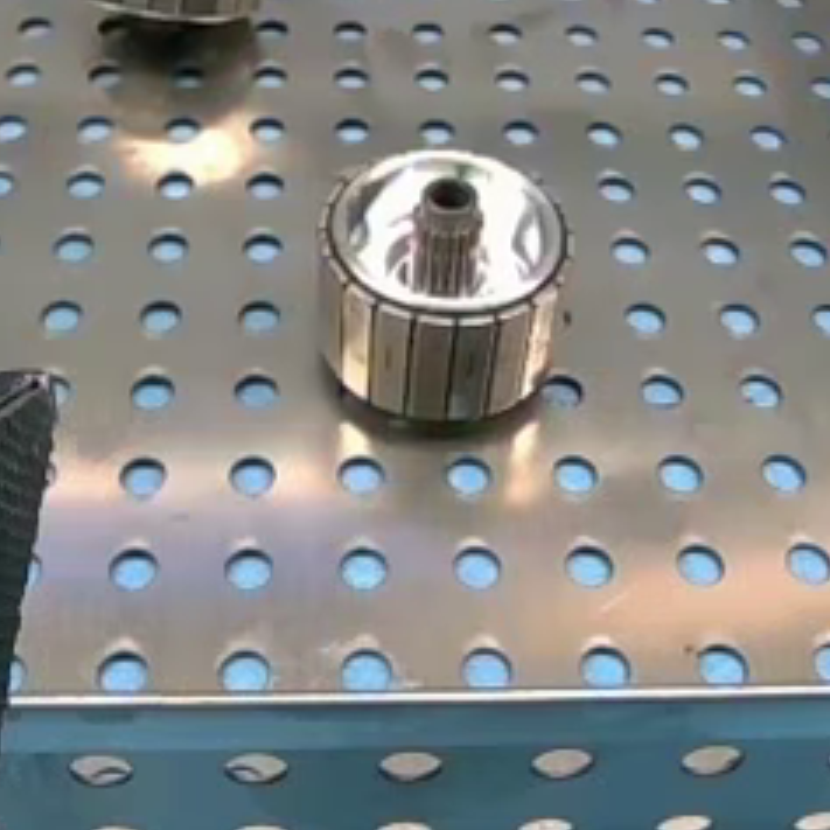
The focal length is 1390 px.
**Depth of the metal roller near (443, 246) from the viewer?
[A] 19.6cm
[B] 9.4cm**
[A]

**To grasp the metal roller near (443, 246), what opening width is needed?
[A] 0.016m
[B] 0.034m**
[B]

